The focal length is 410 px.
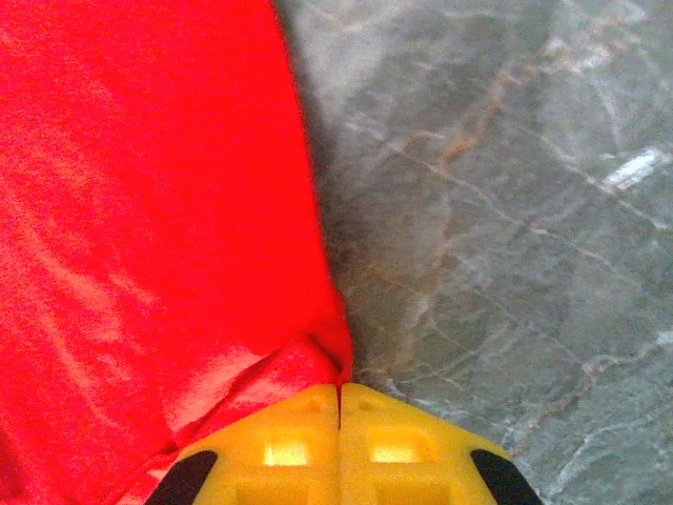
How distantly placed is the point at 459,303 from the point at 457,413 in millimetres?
30

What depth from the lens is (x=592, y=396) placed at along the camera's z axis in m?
0.09

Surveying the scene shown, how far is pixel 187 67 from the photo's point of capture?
0.08 meters

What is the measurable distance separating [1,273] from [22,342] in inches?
0.92

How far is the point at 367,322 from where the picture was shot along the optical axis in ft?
0.30

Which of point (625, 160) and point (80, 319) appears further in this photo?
point (80, 319)

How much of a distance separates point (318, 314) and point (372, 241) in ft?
0.07

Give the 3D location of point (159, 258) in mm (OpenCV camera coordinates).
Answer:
(-42, 2, 95)

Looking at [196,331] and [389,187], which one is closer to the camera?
[389,187]

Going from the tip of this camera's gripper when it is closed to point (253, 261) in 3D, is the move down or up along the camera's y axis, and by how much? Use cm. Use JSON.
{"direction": "up", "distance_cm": 3.2}

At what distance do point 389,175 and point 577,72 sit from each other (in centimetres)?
3.4

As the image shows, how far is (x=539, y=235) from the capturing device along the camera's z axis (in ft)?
0.25

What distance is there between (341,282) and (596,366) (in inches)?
2.15

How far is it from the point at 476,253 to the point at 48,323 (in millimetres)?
116

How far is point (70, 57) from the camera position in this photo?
82 millimetres

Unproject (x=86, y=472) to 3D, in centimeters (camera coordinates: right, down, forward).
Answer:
(-8.6, 7.6, 13.8)

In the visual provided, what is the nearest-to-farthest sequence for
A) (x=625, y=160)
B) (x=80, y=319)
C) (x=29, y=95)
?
(x=625, y=160) → (x=29, y=95) → (x=80, y=319)

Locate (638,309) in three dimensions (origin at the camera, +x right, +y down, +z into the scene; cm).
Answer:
(5.5, 1.1, 7.6)

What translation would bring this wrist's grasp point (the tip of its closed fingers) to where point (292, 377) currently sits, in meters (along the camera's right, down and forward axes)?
(-0.012, -0.005, 0.004)

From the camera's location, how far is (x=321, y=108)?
0.08 metres

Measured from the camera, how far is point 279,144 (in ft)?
0.26

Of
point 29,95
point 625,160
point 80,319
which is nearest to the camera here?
point 625,160

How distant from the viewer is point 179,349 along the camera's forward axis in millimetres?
103

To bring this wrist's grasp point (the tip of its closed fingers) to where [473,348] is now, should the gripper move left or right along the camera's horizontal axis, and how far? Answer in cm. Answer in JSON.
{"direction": "right", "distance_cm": 2.8}

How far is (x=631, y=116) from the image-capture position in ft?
0.21

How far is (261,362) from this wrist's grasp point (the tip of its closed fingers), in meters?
0.02

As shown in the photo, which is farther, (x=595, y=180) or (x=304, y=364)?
(x=304, y=364)
